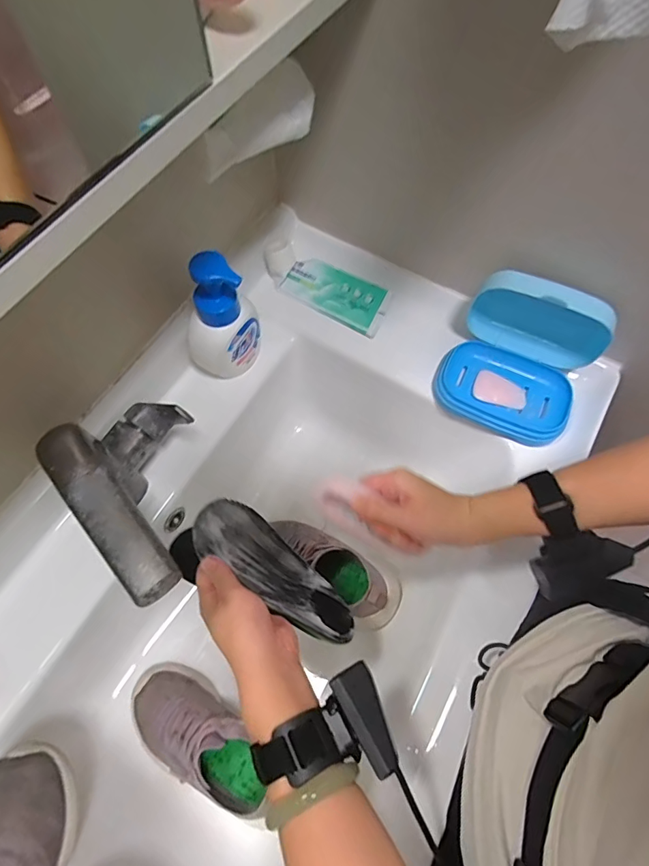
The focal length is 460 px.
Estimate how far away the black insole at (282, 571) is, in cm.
42.3
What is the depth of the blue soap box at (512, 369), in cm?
49.5
